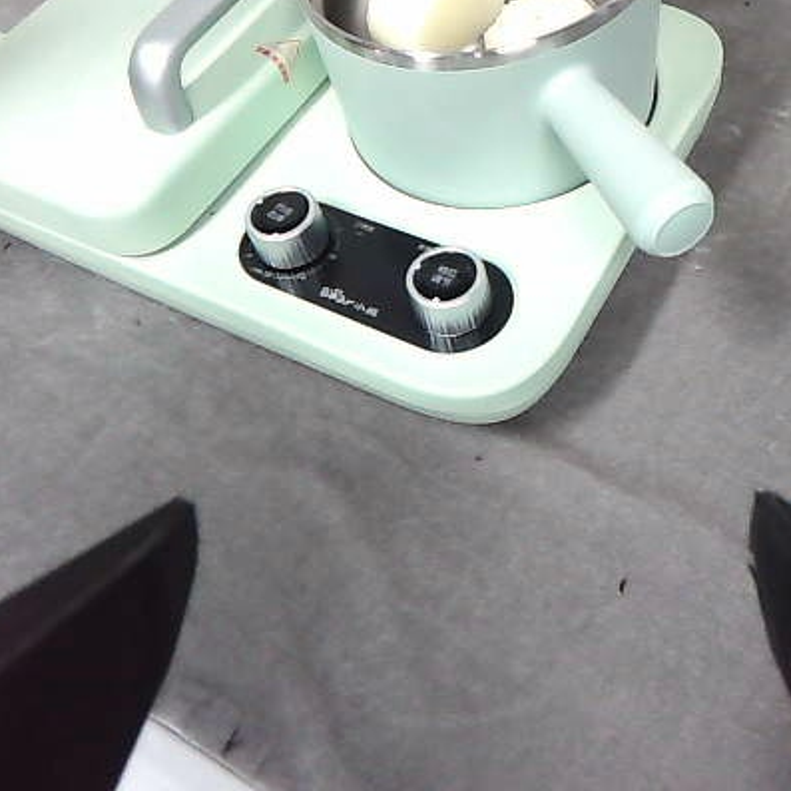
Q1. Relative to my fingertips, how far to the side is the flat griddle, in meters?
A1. My estimate is 0.189 m left.

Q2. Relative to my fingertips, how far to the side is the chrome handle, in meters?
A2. My estimate is 0.120 m left.

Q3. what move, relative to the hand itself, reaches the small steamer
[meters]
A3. About 0.003 m left, 0.006 m up and 0.266 m forward.

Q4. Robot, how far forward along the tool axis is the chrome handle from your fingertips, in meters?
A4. The chrome handle is 0.323 m ahead.

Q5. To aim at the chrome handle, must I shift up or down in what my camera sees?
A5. The answer is up.

